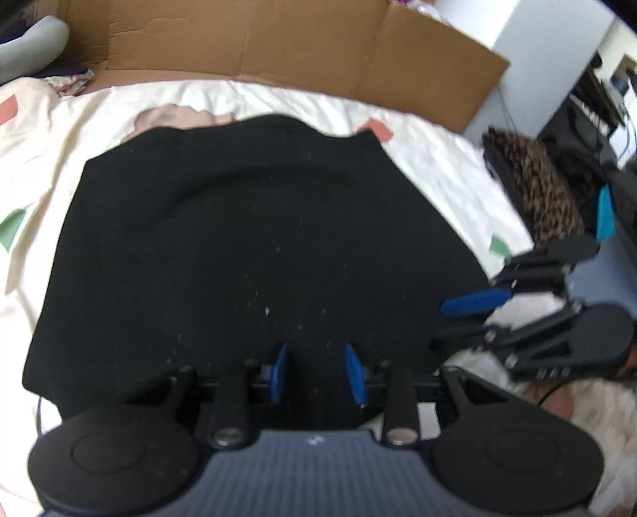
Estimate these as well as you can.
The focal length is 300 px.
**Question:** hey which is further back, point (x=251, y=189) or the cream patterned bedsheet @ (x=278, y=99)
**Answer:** the cream patterned bedsheet @ (x=278, y=99)

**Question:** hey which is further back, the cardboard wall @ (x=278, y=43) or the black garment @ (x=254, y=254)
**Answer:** the cardboard wall

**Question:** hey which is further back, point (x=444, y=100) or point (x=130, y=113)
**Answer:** point (x=444, y=100)

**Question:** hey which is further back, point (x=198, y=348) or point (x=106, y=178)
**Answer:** point (x=106, y=178)

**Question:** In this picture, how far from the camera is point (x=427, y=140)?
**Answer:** 40.5 centimetres

